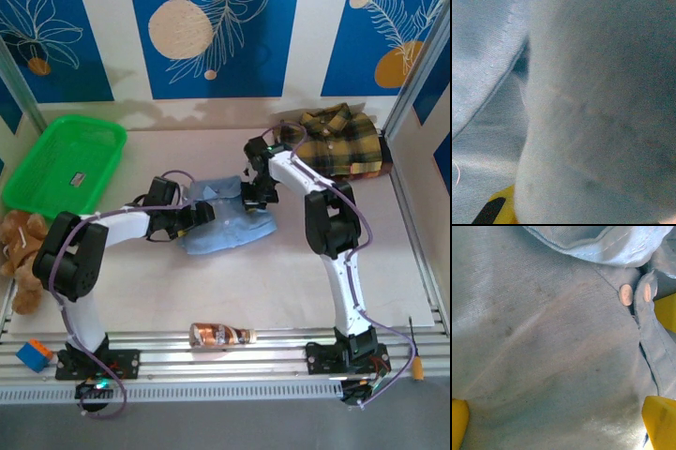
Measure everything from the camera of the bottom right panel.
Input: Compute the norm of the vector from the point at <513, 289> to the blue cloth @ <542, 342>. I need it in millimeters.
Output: 29 mm
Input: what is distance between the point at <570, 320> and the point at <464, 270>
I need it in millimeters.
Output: 55 mm
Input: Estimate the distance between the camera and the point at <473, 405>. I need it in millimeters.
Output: 85 mm
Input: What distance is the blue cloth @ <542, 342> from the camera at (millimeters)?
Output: 92 mm
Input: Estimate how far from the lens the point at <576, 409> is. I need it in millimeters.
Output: 97 mm
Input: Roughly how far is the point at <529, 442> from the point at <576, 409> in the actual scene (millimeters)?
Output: 29 mm
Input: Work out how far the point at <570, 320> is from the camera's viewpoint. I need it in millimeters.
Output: 98 mm
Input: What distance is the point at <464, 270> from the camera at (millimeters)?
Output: 75 mm
